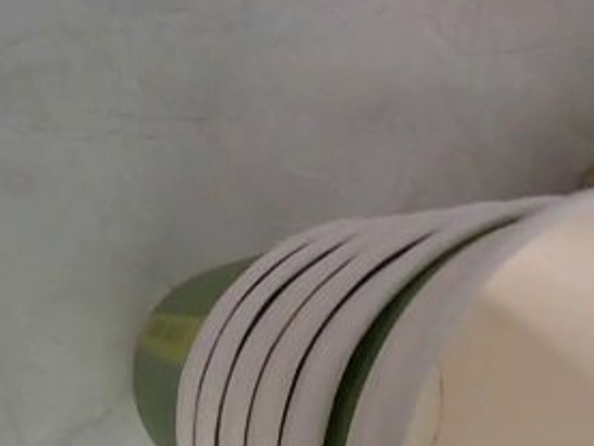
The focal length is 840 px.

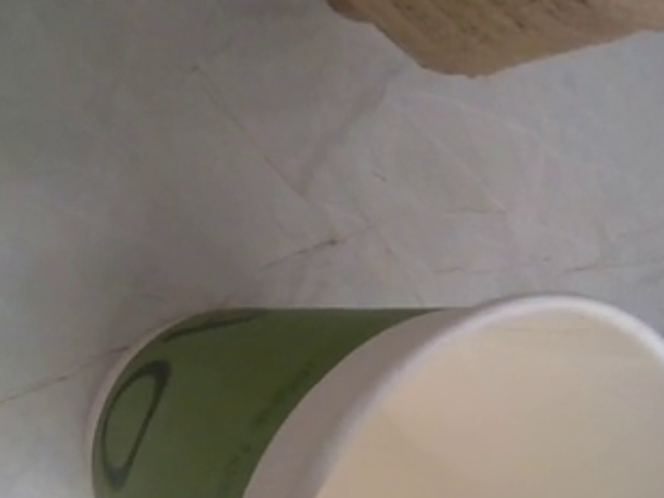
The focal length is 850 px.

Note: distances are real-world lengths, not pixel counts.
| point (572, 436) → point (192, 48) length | 12.3 cm |
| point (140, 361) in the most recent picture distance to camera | 18.1 cm |
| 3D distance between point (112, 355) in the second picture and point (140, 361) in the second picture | 1.5 cm |
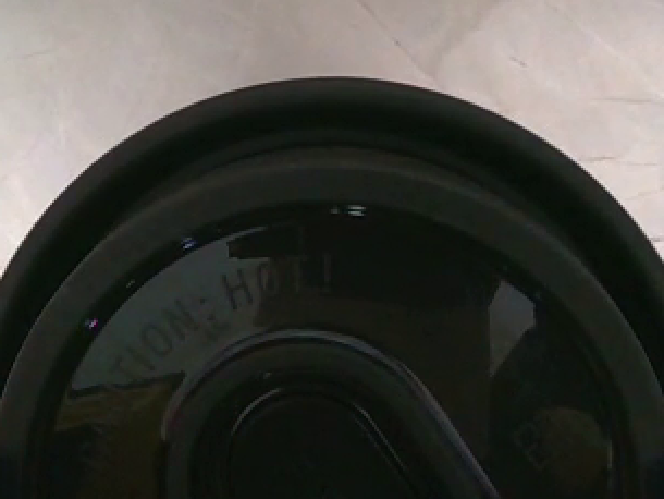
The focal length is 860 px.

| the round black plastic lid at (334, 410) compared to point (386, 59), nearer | the round black plastic lid at (334, 410) |
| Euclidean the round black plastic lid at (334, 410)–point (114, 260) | 2.6 cm |
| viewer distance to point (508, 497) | 8.7 cm |
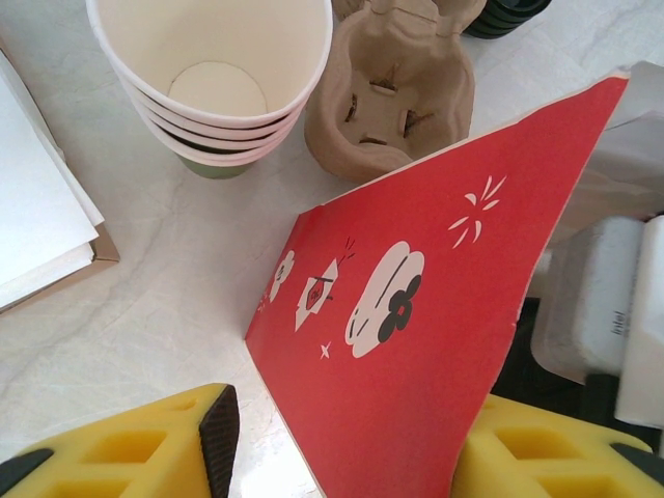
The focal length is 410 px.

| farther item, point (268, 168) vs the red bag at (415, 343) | point (268, 168) |
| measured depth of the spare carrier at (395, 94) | 30.3 cm |
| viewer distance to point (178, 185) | 30.6 cm |
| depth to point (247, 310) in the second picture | 19.1 cm |
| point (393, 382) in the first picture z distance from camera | 10.5 cm |
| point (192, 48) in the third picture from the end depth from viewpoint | 20.2 cm |
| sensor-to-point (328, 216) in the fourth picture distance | 23.6 cm |
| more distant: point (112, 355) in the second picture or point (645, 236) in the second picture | point (645, 236) in the second picture |
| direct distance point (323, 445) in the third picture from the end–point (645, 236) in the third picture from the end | 22.8 cm |
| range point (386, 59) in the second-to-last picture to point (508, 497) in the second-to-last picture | 16.6 cm |
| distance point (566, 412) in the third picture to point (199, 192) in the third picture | 4.2 cm |
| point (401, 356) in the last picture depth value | 9.5 cm |
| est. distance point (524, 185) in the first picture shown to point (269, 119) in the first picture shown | 11.2 cm |
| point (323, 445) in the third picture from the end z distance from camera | 9.7 cm |
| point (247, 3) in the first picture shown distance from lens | 29.7 cm |
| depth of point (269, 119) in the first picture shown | 29.8 cm |
